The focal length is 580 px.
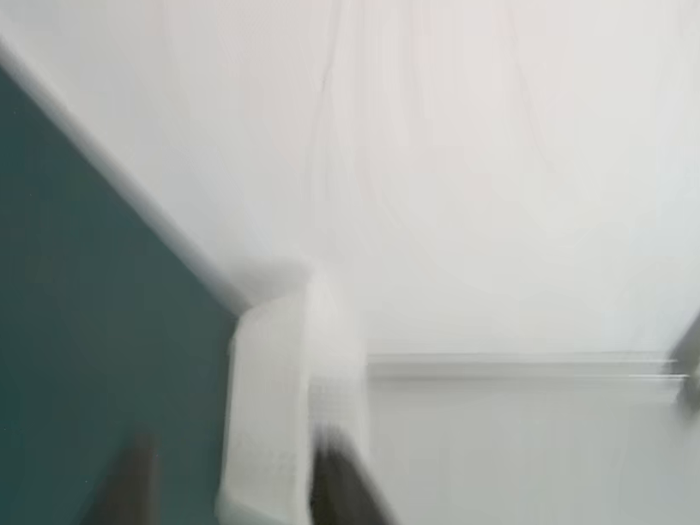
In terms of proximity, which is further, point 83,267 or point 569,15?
point 83,267

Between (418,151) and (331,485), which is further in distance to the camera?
(418,151)

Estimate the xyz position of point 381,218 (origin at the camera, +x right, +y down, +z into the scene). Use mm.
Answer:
(26, -42, 570)

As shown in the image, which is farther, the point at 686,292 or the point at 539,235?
the point at 686,292

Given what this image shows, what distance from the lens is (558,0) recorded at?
34.4 cm

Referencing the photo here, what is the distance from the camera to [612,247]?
61.5cm

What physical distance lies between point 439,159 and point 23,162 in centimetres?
32.1

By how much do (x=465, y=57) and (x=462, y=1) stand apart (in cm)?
4.5

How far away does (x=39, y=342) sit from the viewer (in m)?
0.375

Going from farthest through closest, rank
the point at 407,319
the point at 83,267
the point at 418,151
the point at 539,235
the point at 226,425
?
the point at 407,319 > the point at 226,425 > the point at 539,235 > the point at 418,151 > the point at 83,267

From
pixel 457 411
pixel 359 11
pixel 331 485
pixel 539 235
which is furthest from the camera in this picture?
pixel 457 411

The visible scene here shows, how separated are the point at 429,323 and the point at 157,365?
0.399 meters

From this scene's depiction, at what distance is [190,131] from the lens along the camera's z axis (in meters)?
0.448

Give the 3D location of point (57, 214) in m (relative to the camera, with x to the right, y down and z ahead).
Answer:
(-0.217, -0.031, 0.396)

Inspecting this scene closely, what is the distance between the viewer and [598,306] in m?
0.742

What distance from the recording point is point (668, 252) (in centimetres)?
62.2

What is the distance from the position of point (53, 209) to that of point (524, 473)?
2.533ft

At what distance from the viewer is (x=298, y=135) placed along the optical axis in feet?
1.497

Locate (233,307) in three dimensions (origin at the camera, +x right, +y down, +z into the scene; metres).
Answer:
(-0.146, 0.050, 0.713)

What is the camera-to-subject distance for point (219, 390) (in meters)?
0.657

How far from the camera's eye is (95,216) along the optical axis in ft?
1.449

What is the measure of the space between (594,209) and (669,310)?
0.840 feet

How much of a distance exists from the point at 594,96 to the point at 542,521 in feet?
2.179
